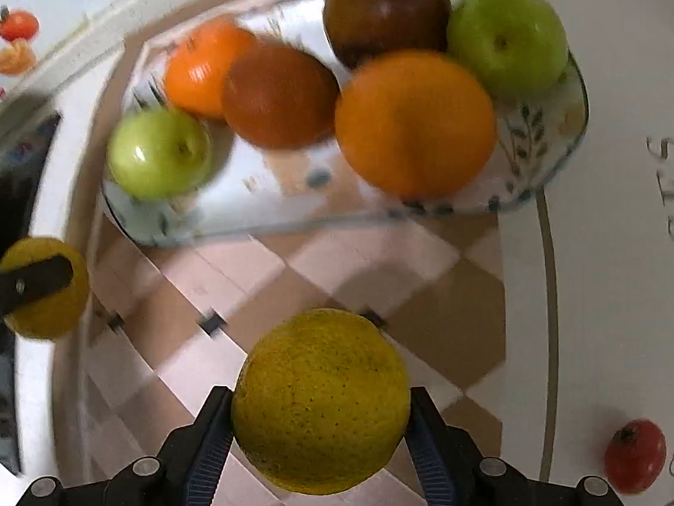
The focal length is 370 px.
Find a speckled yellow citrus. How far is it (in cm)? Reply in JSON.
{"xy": [321, 399], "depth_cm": 9.2}
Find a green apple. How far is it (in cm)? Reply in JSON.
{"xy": [158, 151], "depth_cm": 15.8}
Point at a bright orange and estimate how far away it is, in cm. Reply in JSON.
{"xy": [202, 58], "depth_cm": 15.6}
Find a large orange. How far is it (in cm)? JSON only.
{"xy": [415, 123], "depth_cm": 11.0}
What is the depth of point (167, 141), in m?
0.158
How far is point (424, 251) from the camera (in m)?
0.159
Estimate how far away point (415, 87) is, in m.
0.108
